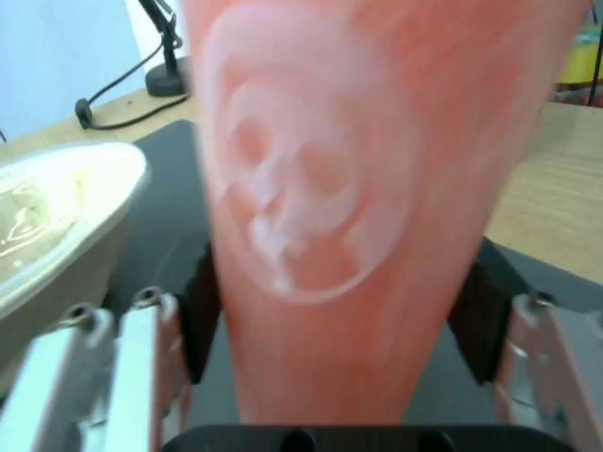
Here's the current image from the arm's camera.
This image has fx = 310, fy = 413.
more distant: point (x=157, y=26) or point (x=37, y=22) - point (x=37, y=22)
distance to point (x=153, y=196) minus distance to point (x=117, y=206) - 15.0 cm
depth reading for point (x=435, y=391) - 17.1 cm
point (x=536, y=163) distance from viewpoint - 30.6 cm
